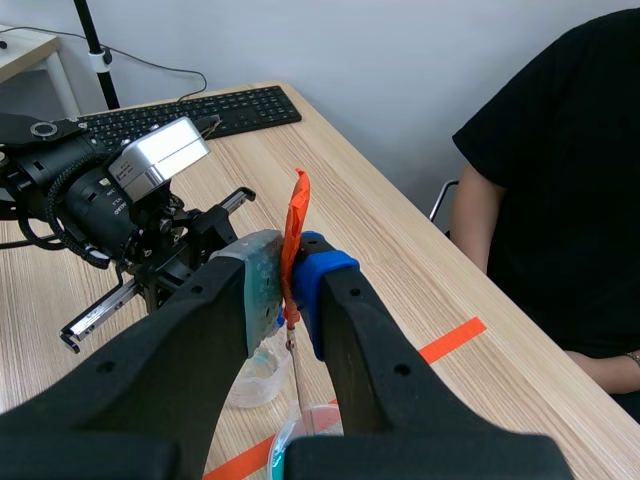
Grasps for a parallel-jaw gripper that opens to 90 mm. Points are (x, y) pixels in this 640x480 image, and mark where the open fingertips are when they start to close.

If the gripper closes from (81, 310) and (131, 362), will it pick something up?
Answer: Yes

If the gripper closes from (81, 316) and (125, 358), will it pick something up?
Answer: Yes

